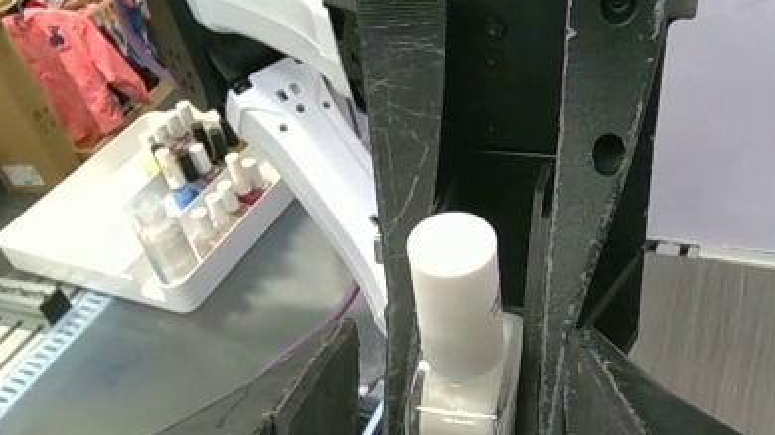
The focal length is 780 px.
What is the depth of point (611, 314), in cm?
21.4
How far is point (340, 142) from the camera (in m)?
0.519
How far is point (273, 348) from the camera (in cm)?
71.0
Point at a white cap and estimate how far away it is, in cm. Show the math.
Location: (454, 243)
Endpoints: (416, 300), (497, 293)
Apparent span = √((497 - 416)² + (300 - 293)²) = 81 px
Real span ≈ 1.5 cm
Distance = focal length · real span / apparent span = 780 · 1.5 / 81 = 14.4 cm
